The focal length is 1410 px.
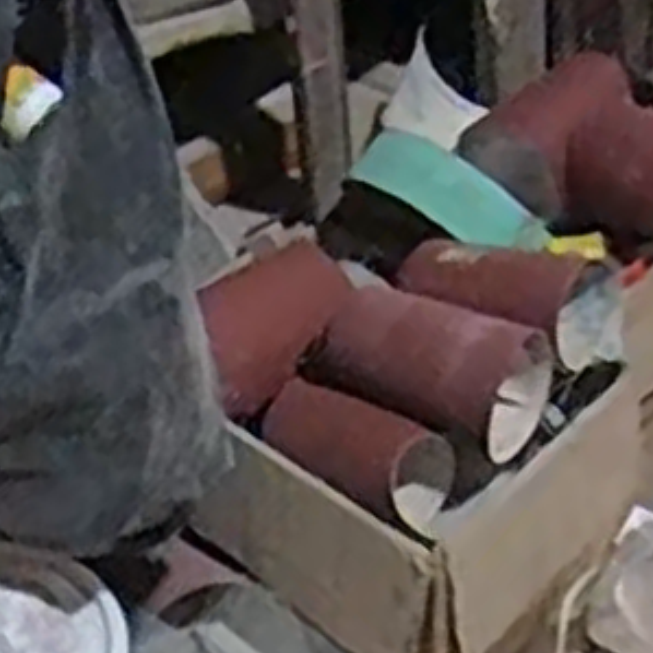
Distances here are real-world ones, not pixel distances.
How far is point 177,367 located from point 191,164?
49.6 cm

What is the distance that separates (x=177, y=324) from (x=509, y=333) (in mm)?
229

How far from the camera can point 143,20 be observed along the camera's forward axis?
3.410 feet

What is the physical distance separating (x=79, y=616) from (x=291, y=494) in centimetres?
14.7

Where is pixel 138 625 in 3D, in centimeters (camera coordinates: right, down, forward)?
(-12.6, 19.9, 94.4)

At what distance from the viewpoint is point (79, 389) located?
69.5 centimetres

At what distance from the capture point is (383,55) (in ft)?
3.979

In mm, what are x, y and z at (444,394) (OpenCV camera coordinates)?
(70, 40, 856)

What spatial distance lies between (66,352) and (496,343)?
0.927 ft

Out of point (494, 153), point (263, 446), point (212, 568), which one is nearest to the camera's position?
point (263, 446)

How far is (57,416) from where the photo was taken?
0.693 meters

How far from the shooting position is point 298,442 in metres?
0.890

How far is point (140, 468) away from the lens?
0.733 m

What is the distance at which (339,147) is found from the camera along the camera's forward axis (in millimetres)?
1086

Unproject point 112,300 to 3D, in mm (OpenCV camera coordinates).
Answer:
(-107, -13, 695)

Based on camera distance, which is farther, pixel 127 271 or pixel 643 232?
pixel 643 232

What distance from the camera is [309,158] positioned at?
3.608 ft

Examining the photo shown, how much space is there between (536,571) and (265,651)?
0.202 metres

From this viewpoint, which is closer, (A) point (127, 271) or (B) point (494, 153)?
(A) point (127, 271)

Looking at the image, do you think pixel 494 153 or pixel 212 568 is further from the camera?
pixel 494 153

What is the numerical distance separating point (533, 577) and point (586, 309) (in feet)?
0.573

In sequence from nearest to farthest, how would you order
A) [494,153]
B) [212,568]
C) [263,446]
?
1. [263,446]
2. [212,568]
3. [494,153]

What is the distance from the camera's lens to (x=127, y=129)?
673 millimetres
